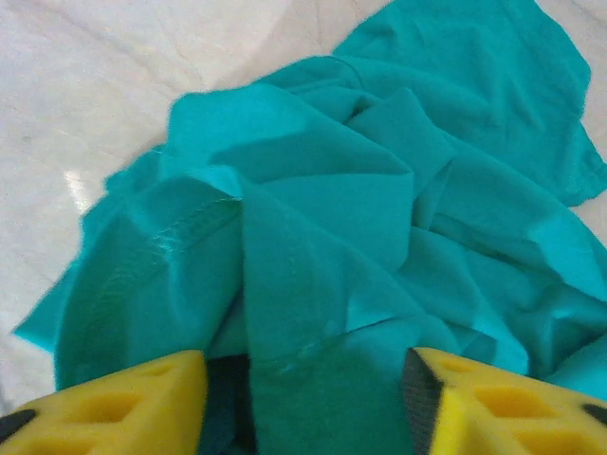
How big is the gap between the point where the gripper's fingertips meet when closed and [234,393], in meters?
0.024

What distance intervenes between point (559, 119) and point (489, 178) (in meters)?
0.069

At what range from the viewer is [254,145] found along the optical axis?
14.5cm

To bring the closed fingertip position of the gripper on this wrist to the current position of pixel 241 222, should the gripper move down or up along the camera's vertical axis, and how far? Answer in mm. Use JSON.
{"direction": "up", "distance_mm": 37}

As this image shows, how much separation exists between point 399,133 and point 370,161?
1.09 inches

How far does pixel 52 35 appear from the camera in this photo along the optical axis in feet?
0.649

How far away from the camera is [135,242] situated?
0.097 meters

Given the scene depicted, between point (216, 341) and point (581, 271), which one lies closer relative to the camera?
point (216, 341)

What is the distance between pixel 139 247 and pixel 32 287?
138mm

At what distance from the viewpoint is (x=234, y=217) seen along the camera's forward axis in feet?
0.328

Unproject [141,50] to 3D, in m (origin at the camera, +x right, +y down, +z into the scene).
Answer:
(-0.085, -0.097, 0.201)

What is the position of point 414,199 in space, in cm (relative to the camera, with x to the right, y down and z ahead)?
(5.3, -1.3, 17.1)

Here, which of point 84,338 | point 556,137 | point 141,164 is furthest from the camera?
point 556,137

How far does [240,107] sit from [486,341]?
0.153m

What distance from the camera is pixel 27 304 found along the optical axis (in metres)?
0.190

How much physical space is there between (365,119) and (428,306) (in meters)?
0.086

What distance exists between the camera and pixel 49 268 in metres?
0.192

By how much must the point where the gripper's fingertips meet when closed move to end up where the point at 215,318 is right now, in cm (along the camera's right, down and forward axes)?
(-2.3, -1.2, 0.1)

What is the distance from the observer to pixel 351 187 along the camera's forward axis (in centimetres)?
13.3

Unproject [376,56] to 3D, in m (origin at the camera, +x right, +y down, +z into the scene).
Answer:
(0.041, -0.093, 0.199)

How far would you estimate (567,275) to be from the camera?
18.6 centimetres

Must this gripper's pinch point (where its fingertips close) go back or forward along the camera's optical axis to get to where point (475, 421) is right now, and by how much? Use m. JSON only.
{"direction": "back", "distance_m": 0.033}

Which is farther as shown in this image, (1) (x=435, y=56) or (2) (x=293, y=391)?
(1) (x=435, y=56)

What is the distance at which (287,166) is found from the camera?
0.142 m

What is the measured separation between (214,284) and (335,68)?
127 mm

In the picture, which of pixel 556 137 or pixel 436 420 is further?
pixel 556 137

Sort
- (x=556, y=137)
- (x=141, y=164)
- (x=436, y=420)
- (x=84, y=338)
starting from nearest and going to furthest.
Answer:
(x=436, y=420)
(x=84, y=338)
(x=141, y=164)
(x=556, y=137)
